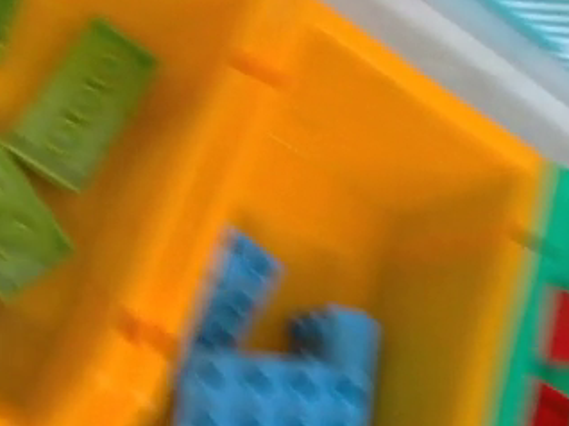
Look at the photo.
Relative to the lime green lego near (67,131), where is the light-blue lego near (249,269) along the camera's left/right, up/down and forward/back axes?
67 mm to the right, 51 mm down, 10 mm forward

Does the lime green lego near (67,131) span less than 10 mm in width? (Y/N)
N

